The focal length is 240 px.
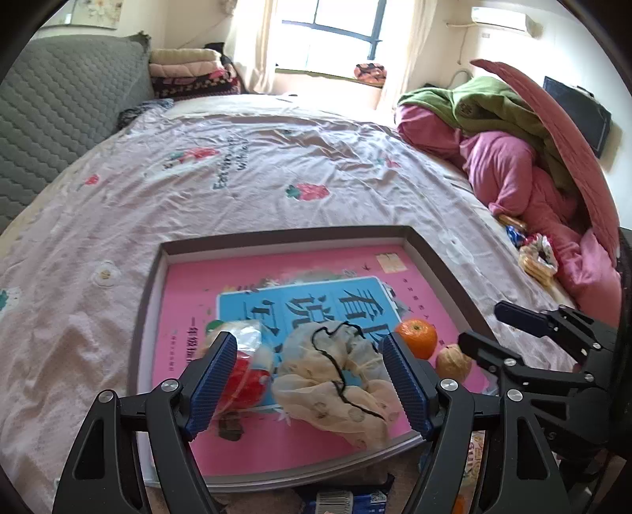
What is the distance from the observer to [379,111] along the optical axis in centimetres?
243.2

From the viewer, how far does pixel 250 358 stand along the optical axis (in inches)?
5.31

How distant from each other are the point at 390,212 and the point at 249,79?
7.620ft

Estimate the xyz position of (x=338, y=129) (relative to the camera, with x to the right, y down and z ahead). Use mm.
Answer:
(83, -455, 683)

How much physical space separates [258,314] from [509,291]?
0.36 meters

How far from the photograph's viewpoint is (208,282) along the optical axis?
23.1 cm

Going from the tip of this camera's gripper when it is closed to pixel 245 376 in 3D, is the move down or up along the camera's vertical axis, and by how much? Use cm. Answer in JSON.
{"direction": "down", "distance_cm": 2.6}

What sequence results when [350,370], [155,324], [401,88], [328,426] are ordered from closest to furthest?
[328,426] < [350,370] < [155,324] < [401,88]

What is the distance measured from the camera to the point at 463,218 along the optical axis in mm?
407

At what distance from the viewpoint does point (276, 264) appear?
260 millimetres

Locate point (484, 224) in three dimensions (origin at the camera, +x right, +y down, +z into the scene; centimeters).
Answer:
(33.0, -9.0, 37.8)

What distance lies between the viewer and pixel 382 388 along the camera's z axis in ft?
0.44

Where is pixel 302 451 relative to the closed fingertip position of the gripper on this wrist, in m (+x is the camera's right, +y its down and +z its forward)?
(-0.006, 0.088, 0.004)

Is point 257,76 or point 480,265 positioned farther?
point 257,76

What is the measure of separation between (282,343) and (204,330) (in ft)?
0.23

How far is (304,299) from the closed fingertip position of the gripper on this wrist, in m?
0.10

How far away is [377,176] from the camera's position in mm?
466

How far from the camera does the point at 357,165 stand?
49.5 cm

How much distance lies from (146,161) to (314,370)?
1.739 feet

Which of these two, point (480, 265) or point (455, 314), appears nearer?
point (455, 314)

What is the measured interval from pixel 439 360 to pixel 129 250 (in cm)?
34.8

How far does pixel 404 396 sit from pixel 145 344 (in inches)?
7.44

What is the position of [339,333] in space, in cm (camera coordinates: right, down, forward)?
(2.0, 4.4, 17.0)

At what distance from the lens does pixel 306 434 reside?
143 millimetres

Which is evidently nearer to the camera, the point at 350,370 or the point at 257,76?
the point at 350,370

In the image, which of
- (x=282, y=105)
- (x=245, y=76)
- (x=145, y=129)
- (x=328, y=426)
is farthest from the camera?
(x=245, y=76)

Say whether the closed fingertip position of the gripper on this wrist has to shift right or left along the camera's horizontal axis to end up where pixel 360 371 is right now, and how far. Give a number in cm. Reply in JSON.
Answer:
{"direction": "right", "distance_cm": 3.2}
